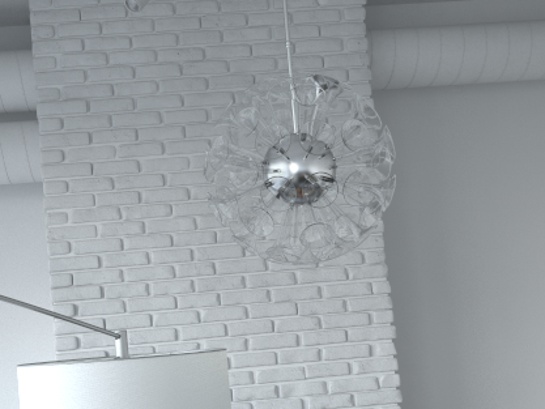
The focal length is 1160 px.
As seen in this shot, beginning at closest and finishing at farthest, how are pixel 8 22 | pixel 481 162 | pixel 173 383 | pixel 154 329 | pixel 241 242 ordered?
1. pixel 173 383
2. pixel 241 242
3. pixel 154 329
4. pixel 8 22
5. pixel 481 162

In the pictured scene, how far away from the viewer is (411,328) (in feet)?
20.8

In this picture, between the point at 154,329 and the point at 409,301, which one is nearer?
the point at 154,329

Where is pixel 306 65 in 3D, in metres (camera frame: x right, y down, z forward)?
(0.16, -0.68, 5.81)

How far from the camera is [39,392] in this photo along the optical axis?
2184 mm

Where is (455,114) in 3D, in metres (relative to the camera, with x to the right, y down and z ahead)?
(1.00, -0.49, 6.53)

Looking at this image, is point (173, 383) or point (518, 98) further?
point (518, 98)

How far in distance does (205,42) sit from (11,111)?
3.42 ft

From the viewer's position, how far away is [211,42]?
226 inches

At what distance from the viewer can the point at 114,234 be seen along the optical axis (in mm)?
5559

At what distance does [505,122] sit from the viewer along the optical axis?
6.58 m

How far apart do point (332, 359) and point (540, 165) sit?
178cm

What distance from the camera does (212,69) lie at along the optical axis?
5728 mm

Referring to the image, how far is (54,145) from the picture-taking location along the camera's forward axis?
18.2 feet

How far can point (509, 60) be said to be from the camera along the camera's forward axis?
612cm

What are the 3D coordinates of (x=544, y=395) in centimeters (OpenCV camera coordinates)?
(148, 105, 643)

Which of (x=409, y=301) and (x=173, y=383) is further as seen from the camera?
(x=409, y=301)

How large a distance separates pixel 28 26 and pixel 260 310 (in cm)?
202

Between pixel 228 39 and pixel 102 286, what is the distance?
4.47 feet

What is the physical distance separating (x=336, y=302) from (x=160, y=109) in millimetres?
1280

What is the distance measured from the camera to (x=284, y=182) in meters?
3.12

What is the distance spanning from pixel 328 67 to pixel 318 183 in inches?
108

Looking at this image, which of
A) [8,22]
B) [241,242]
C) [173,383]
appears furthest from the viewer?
[8,22]
